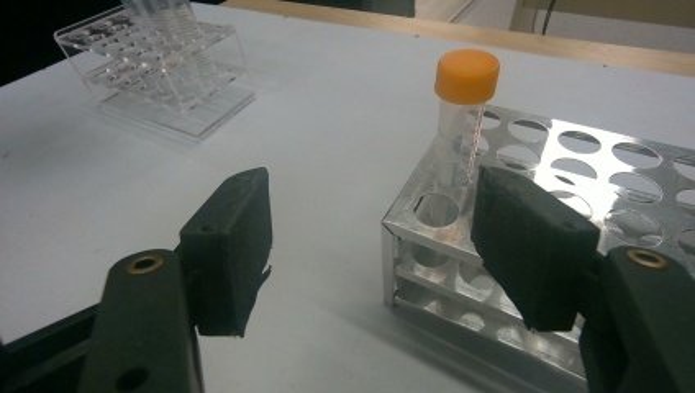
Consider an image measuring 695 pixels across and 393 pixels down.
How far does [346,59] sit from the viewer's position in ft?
1.322

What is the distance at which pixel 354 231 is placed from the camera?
0.236 m

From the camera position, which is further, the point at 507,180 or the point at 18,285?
the point at 18,285

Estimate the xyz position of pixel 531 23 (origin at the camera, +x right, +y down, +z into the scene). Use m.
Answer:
(0.716, -0.670, 1.370)

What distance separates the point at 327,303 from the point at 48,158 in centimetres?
29.8

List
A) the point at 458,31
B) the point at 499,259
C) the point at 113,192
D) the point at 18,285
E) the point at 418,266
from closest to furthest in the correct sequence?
the point at 499,259 → the point at 418,266 → the point at 18,285 → the point at 113,192 → the point at 458,31

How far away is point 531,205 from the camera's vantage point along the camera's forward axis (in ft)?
0.257

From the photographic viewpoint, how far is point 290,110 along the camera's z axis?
34.0cm

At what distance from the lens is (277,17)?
511 millimetres

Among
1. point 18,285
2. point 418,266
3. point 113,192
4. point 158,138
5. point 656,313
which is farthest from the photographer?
point 158,138

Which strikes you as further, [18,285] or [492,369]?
[18,285]

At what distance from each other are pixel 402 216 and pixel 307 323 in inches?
3.49

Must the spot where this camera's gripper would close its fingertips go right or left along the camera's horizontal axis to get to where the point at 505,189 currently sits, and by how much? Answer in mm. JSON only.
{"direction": "right", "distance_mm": 30}

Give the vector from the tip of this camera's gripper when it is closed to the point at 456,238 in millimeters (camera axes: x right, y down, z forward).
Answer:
(34, 10, 27)

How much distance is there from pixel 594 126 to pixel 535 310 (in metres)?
0.282

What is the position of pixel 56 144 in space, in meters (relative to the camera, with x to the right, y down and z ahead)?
(-0.272, -0.048, 0.331)

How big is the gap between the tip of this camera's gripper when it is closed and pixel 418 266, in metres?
0.065

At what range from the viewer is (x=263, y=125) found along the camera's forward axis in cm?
32.8

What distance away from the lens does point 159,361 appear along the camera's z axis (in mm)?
48

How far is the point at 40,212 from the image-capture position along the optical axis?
27.0 cm

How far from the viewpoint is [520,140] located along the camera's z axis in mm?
174

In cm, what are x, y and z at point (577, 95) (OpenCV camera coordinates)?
(21.0, -9.2, 32.2)

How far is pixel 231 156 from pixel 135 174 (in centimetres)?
8.0

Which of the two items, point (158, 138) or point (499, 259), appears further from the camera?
point (158, 138)

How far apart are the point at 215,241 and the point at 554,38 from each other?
51.6cm

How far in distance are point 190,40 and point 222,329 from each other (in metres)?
0.298

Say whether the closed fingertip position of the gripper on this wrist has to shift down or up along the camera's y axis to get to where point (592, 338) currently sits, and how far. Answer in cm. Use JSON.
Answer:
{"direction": "down", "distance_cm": 2.1}
